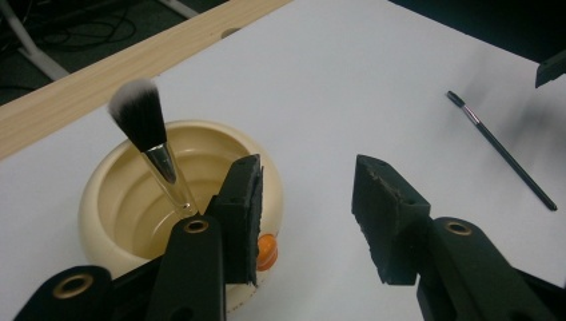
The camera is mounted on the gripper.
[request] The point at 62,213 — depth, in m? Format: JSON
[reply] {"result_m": 0.231}
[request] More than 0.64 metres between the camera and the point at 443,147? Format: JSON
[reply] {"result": false}
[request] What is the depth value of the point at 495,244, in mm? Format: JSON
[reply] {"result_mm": 257}
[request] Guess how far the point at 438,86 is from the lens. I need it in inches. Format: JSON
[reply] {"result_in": 15.0}
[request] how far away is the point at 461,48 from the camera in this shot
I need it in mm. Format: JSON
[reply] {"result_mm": 438}
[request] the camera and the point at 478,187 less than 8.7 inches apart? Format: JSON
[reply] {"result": false}
